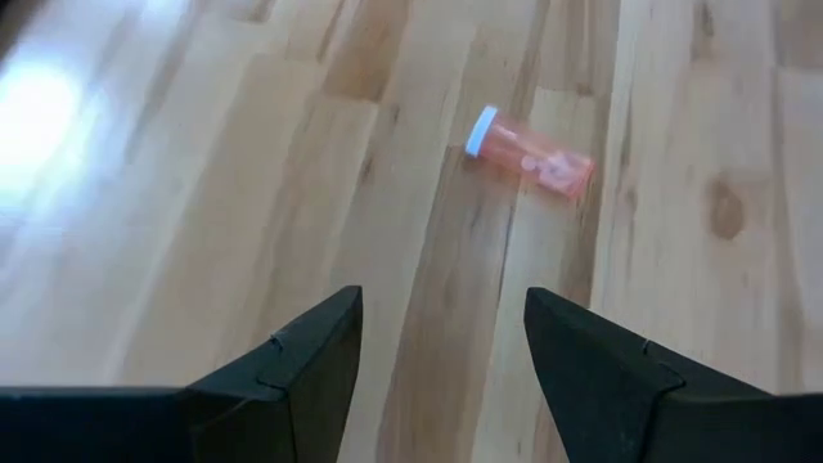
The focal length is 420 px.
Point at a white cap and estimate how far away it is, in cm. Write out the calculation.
Position in the image: (486, 116)
Edge pixels: (469, 155), (491, 106)
Span in the image = √((491 − 469)² + (155 − 106)²) = 54 px
True span ≈ 2.6 cm
Depth = focal length × true span ÷ span in the image = 420 × 2.6 ÷ 54 = 20.2 cm
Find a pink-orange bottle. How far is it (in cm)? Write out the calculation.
Position in the image: (504, 142)
Edge pixels: (475, 128), (588, 179)
Span in the image = √((588 − 475)² + (179 − 128)²) = 124 px
True span ≈ 6.5 cm
Depth = focal length × true span ÷ span in the image = 420 × 6.5 ÷ 124 = 22.0 cm
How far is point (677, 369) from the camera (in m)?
0.07
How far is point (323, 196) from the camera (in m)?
0.23
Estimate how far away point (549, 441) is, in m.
0.18
